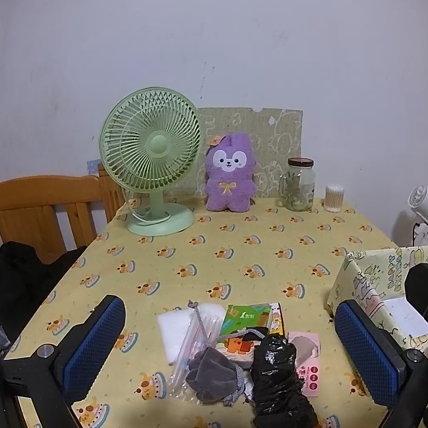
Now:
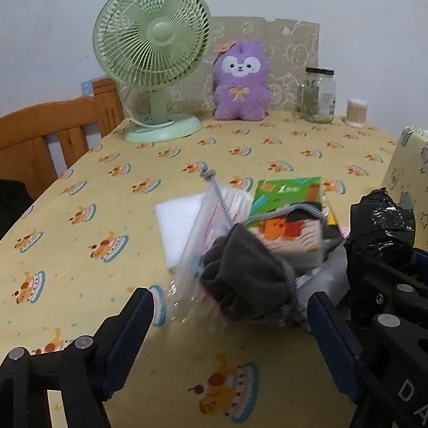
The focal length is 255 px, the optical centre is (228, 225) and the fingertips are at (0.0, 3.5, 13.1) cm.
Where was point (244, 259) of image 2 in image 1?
[210, 371]
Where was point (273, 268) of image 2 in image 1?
[229, 372]
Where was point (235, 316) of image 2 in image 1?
[204, 400]
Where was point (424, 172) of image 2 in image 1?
[354, 295]
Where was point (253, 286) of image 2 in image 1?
[214, 385]
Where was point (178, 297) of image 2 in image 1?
[175, 382]
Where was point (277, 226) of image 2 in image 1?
[236, 343]
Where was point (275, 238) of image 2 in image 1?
[234, 351]
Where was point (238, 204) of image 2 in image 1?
[213, 324]
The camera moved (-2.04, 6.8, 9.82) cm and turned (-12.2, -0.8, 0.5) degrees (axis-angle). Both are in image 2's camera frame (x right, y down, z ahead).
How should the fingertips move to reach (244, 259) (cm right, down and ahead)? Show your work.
Match in image 1: (210, 371)
Lens distortion: too large to triangulate
Estimated depth ≈ 12.6 cm
Right of the camera = (x − centre x) × depth / focal length = (244 − 228) × 12.6 / 255 = 0.8 cm
Down from the camera = (y − centre y) × depth / focal length = (259 − 225) × 12.6 / 255 = 1.7 cm
From the fingertips = (right, down, depth) − fingertips = (0.8, 1.7, 12.6) − (0.0, 3.5, 13.1) = (0.8, -1.8, -0.5) cm
Between the fingers? no
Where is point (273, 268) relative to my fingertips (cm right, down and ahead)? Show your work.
Match in image 1: (229, 372)
Lens distortion: large, but it has little effect on this depth
With the camera's turn undone = (229, 372) rotated by (12.2, 0.8, -0.5) degrees = (233, 307)
Shift in x = 233 − 273 = -40 px
Pixels from centre = 233 − 228 = 5 px
Depth = (focal length × move right − pixels from centre × move ahead) / shift = (255 × (-2.04) − 5 × 9.82) / (-40) = (-520.2 − 49.1) / (-40) = -569.3 / (-40) = 14.2 cm
Right of the camera = (x − centre x) × depth / focal length = (273 − 228) × 14.2 / 255 = 2.5 cm
Down from the camera = (y − centre y) × depth / focal length = (268 − 225) × 14.2 / 255 = 2.4 cm
From the fingertips = (right, down, depth) − fingertips = (2.5, 2.4, 14.2) − (0.0, 3.5, 13.1) = (2.5, -1.1, 1.1) cm
Between the fingers? maybe
